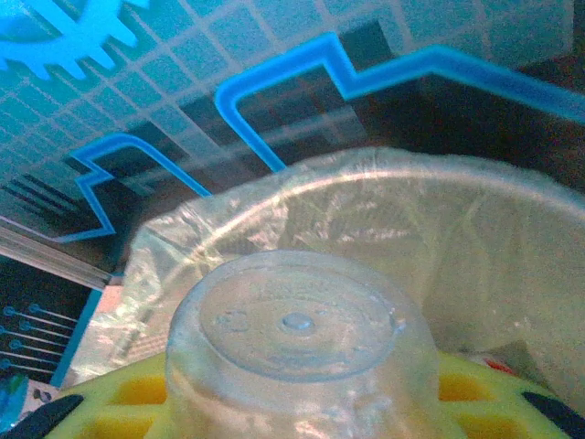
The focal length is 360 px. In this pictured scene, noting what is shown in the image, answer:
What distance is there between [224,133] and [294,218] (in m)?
0.16

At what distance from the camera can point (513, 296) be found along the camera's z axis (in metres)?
0.17

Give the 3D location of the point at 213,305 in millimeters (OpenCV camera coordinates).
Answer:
(-18, 19, 82)

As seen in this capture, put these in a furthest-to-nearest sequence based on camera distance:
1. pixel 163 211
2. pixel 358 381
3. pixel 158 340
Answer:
1. pixel 163 211
2. pixel 158 340
3. pixel 358 381

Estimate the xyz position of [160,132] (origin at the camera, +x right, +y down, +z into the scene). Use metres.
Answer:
(-0.124, -0.085, 0.332)

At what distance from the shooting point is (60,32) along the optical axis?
0.26m

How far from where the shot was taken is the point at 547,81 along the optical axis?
0.21 meters

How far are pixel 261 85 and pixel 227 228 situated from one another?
0.13m

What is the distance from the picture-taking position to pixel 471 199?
0.14 m

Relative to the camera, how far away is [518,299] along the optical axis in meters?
0.17

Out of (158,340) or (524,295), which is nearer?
(524,295)

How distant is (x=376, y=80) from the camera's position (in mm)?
237

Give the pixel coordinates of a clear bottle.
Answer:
[297, 347]

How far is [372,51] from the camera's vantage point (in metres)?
0.22

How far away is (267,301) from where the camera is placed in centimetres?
8.2

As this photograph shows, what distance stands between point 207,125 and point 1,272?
660 millimetres

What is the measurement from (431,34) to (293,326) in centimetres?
19.7
